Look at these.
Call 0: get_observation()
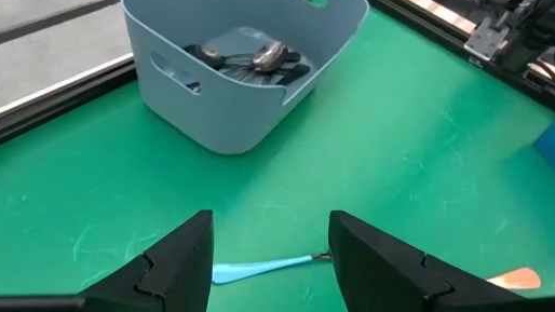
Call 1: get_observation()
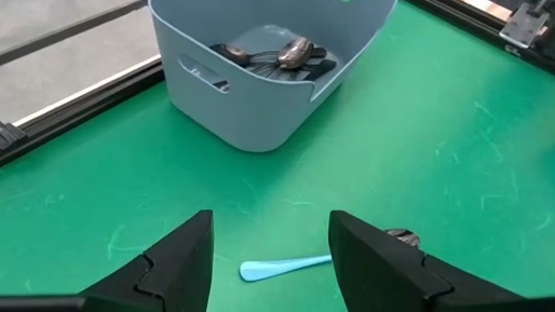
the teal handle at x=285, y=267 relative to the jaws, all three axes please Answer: right by 0.029 m, down by 0.133 m and forward by 0.161 m
